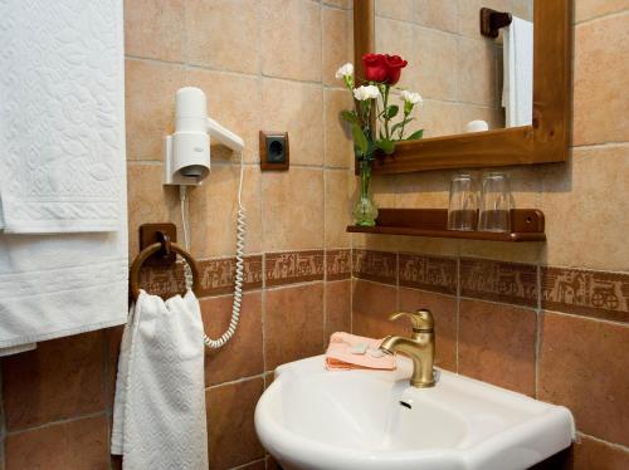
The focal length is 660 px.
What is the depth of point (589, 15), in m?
1.179
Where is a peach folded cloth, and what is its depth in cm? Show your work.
Position in the image: (356, 353)
Opposite edges: (327, 348), (394, 360)
Size in pixels = sqrt((394 - 327)^2 + (360 - 348)^2) = 68 px
Real size ≈ 15.2 cm
Distance from the camera = focal length * real size / size in pixels = 660 * 15.2 / 68 = 147.5 cm
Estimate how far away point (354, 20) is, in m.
1.628
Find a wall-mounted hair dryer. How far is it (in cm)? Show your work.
Position in the image: (193, 140)
Opposite edges: (185, 185), (201, 91)
Size in pixels = sqrt((201 - 185)^2 + (185 - 91)^2) = 95 px
Real size ≈ 19.5 cm
Distance from the camera = focal length * real size / size in pixels = 660 * 19.5 / 95 = 135.5 cm
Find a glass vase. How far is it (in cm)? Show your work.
Position in the image: (365, 199)
Opposite edges: (364, 160), (365, 225)
Size in pixels = sqrt((365 - 364)^2 + (225 - 160)^2) = 65 px
Real size ≈ 15.1 cm
Distance from the camera = focal length * real size / size in pixels = 660 * 15.1 / 65 = 153.3 cm
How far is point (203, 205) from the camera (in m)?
1.450
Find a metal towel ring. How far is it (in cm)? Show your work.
Position in the image: (154, 250)
Opposite edges: (131, 269), (193, 259)
Size in pixels = sqrt((193 - 131)^2 + (269 - 259)^2) = 63 px
Real size ≈ 12.5 cm
Distance from the camera = focal length * real size / size in pixels = 660 * 12.5 / 63 = 131.0 cm
